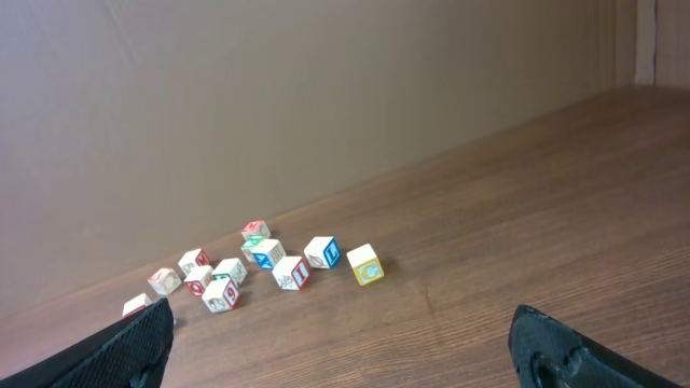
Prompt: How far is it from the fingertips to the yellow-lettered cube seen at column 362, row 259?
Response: 29.4 cm from the fingertips.

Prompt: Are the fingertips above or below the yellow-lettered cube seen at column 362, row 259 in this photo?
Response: In the photo, the fingertips are below the yellow-lettered cube seen at column 362, row 259.

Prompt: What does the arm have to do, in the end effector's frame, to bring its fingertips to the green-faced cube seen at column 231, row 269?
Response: In the end effector's own frame, reaching the green-faced cube seen at column 231, row 269 takes a move of 15.2 cm left, 22.1 cm down and 31.6 cm forward.

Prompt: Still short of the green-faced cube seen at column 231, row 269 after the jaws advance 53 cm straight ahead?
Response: no

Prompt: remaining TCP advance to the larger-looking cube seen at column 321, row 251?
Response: Approximately 29.2 cm.

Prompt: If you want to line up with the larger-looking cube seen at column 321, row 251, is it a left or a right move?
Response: Left!

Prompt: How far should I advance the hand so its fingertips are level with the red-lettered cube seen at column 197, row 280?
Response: Something like 31.6 cm.

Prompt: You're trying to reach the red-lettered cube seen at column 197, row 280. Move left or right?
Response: I'm going with left.

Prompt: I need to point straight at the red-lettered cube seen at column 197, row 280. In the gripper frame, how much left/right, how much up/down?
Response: It's 20.2 cm left and 24.0 cm down in the gripper's frame.

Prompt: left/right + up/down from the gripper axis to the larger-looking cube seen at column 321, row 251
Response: Go 2.7 cm left and 17.4 cm down.

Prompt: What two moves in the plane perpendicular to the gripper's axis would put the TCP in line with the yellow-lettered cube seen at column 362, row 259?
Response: It's 2.1 cm right and 15.5 cm down.

